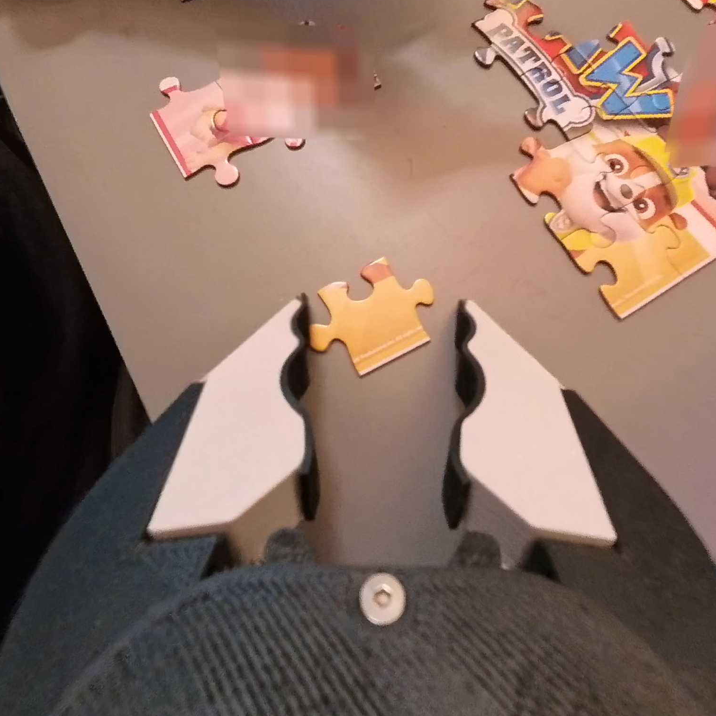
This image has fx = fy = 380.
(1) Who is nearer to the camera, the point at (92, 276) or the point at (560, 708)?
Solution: The point at (560, 708)
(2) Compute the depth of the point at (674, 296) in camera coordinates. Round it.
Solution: 15 cm
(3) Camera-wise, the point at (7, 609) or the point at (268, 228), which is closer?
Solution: The point at (268, 228)
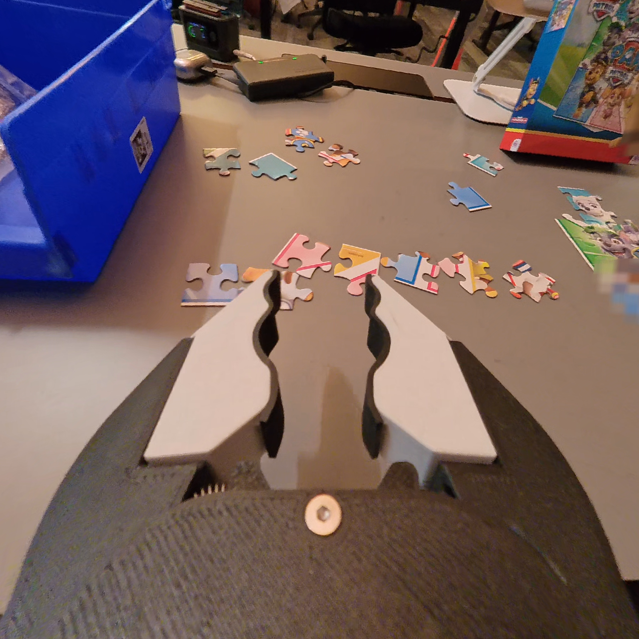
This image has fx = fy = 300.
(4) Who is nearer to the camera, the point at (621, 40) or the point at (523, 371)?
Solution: The point at (523, 371)
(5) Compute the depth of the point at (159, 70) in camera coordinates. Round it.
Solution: 27 cm
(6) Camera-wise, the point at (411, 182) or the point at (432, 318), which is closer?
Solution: The point at (432, 318)
